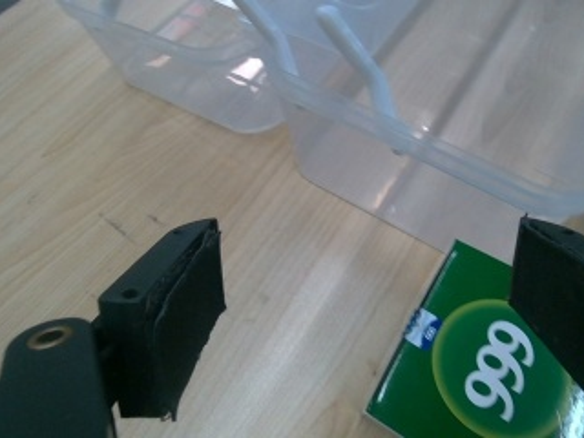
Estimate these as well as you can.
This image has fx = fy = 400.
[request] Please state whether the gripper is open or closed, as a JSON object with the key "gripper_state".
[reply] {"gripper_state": "open"}
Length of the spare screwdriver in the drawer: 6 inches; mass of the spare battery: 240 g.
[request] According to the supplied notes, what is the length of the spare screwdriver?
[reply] 6 inches
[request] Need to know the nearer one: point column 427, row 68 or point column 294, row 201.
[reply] point column 294, row 201
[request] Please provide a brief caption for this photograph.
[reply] Gripper above a wooden surface with a green box
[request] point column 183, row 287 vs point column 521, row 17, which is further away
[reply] point column 521, row 17
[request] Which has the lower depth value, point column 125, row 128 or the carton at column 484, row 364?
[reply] carton at column 484, row 364
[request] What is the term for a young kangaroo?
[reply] A joey
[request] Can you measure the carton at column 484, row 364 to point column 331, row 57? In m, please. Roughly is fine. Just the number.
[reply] 0.16
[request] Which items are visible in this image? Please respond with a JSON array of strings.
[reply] ["black gripper jaws", "translucent plastic containers", "green box", "wooden surface"]
